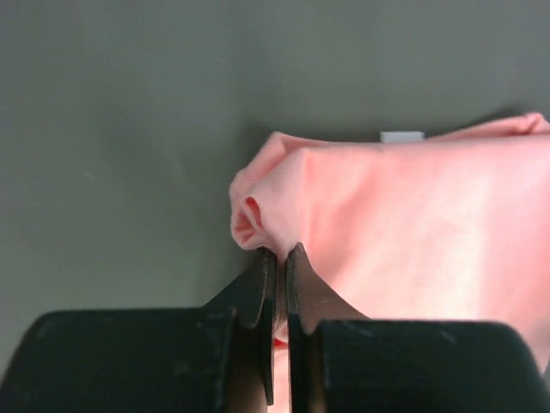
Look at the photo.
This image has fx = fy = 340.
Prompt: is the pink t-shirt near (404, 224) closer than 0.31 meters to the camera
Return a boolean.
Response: True

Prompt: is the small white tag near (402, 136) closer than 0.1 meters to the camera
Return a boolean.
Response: False

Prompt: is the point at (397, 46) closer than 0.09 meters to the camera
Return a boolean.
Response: False

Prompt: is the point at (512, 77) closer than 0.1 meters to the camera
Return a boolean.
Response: False

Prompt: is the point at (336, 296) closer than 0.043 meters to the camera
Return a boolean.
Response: False

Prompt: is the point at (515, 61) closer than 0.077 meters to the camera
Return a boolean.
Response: False

